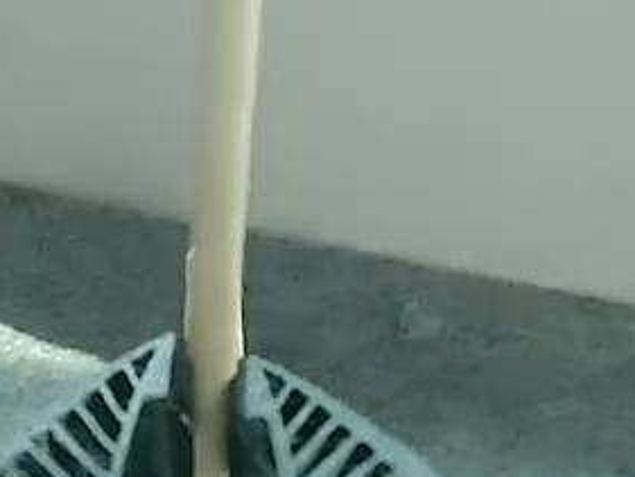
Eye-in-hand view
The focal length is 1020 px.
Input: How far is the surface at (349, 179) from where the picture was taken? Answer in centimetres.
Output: 45.5 centimeters
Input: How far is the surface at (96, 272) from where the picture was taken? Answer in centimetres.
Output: 44.9 centimeters
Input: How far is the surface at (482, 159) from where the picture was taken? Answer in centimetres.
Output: 43.4 centimeters
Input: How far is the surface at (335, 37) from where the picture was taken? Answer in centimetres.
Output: 41.7 centimeters
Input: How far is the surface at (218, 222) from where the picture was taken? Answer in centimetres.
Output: 12.1 centimeters
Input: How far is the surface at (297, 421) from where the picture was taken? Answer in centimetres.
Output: 11.5 centimeters
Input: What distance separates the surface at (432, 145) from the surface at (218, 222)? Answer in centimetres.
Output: 32.3 centimeters
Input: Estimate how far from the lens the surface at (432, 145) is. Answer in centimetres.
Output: 43.5 centimeters
